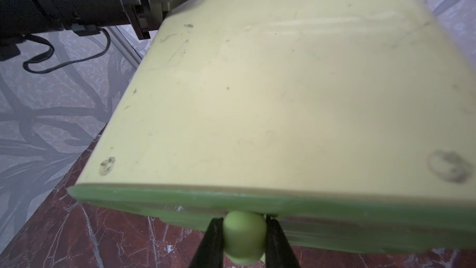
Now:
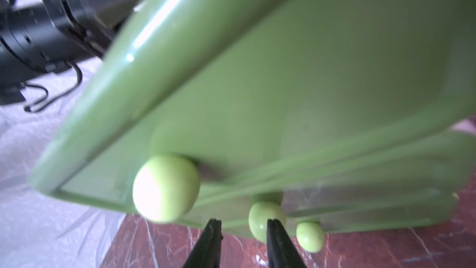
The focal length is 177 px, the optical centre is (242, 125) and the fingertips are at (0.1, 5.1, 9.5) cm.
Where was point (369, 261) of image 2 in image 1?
out of view
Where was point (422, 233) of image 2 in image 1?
[368, 262]
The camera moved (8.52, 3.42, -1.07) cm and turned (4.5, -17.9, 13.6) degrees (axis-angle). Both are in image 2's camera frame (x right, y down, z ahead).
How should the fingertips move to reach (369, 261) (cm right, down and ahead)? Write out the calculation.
Match in image 1: out of view, so can't triangulate
Estimated depth ≈ 15.8 cm
Right of the camera ≈ 11.4 cm
Down from the camera ≈ 11.4 cm
Offset = (right, down, depth) − fingertips = (11.4, 11.4, 15.8) − (0.1, 5.1, 9.5) = (11.3, 6.3, 6.3) cm
If I closed now, would that point be between the fingertips? no
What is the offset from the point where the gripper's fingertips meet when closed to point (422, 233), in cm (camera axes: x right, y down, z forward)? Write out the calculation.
Match in image 1: (368, 262)
Lens distortion: small
With the camera's turn undone = (368, 262) rotated by (-4.5, 17.9, -13.6) degrees = (552, 293)
Disparity in x = 552 − 422 = 130 px
Pixels from centre = 552 − 242 = 310 px
Depth = (focal length × move right − pixels from centre × move ahead) / disparity = (177 × 8.52 − 310 × (-1.07)) / 130 = (1508.04 − (-331.7)) / 130 = 1839.74 / 130 = 14.2 cm
Right of the camera ≈ 14.5 cm
Down from the camera ≈ 8.1 cm
Offset = (right, down, depth) − fingertips = (14.5, 8.1, 14.2) − (0.1, 5.1, 9.5) = (14.4, 3.0, 4.7) cm
If I closed now, would that point be between the fingertips? no
